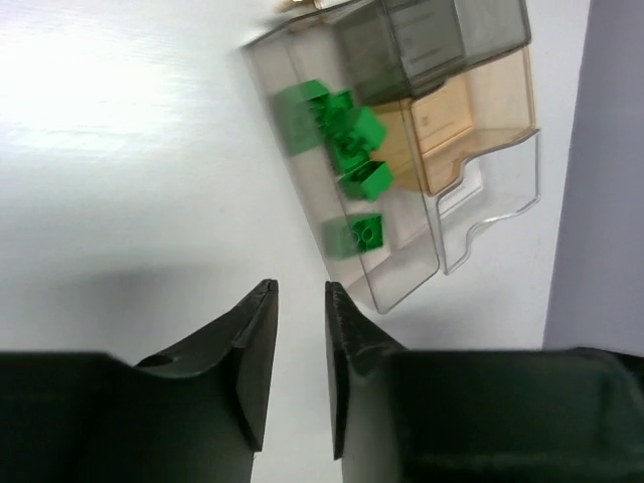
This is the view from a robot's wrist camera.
> Which is nearest the camera out of the spot at pixel (540, 308) and the spot at pixel (412, 324)?
A. the spot at pixel (540, 308)
B. the spot at pixel (412, 324)
B
> From the camera, how far is the spot at pixel (368, 322)?
A. 5.1cm
B. 9.9cm
C. 2.6cm
B
> Need depth of the spot at pixel (246, 15) from the camera.
A. 53.4cm
B. 14.1cm
C. 27.4cm
C
